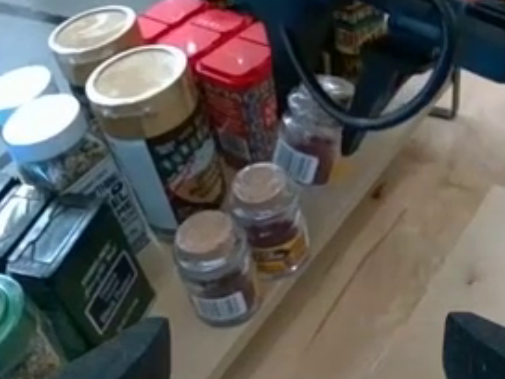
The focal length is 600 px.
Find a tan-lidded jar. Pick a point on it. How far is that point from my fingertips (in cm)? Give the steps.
Where the fingertips would meet: at (301, 342), depth: about 11.0 cm
Tan-lidded jar: at (140, 90), depth: about 31.5 cm
Forward = object depth - fingertip depth = 31.5 - 11.0 = 20.5 cm
Right of the fingertips: about -6.5 cm
Down from the fingertips: about -9.6 cm
Straight-line distance = sqrt(forward^2 + right^2 + down^2) = sqrt(20.5^2 + (-6.5)^2 + (-9.6)^2) = 23.6 cm
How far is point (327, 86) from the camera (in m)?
0.343
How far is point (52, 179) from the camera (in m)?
0.326
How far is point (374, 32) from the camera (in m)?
0.406
